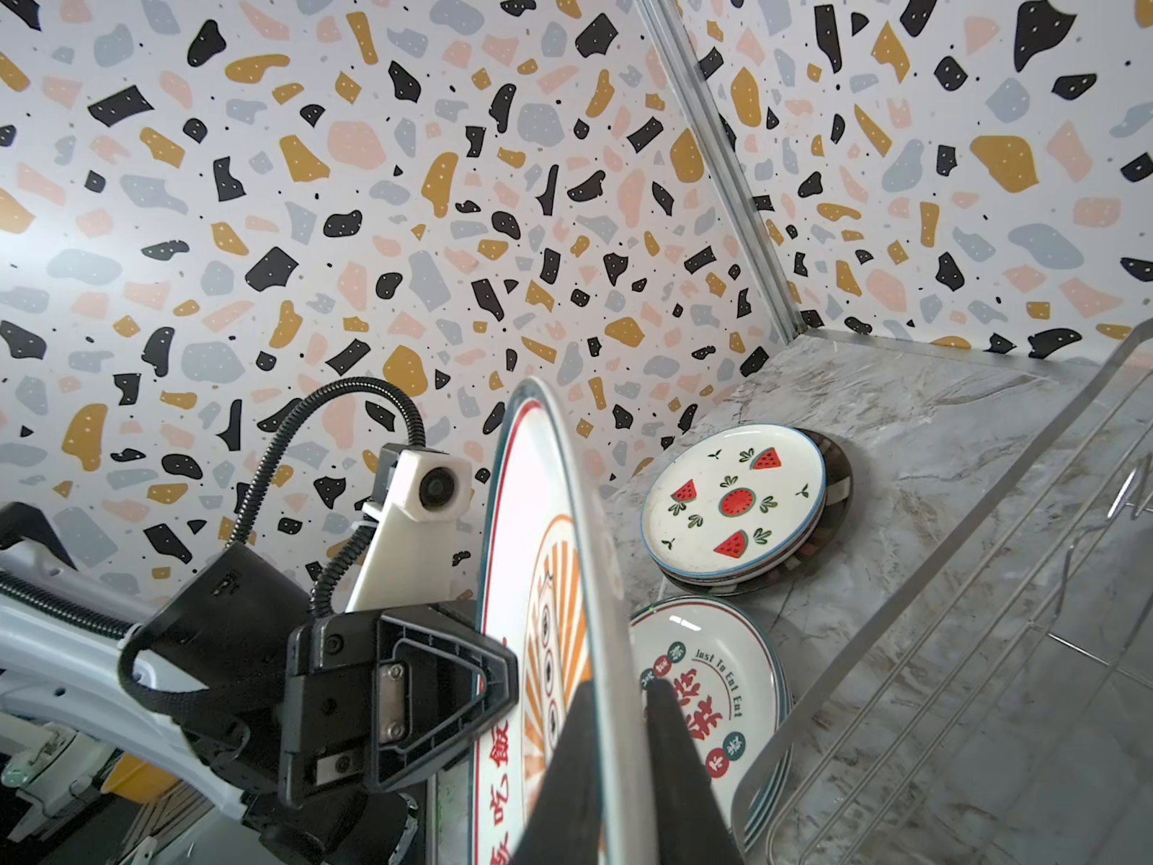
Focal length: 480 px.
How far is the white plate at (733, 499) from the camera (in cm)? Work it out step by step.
Physical size ≈ 20.2 cm
Edges: (643, 536), (824, 469)
Size in the image = √((824 - 643)² + (536 - 469)²) = 193 px
Distance = focal length · physical size / size in the image = 480 · 20.2 / 193 = 50.2 cm
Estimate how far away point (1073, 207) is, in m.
0.408
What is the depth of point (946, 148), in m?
0.465
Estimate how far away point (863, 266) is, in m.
0.638
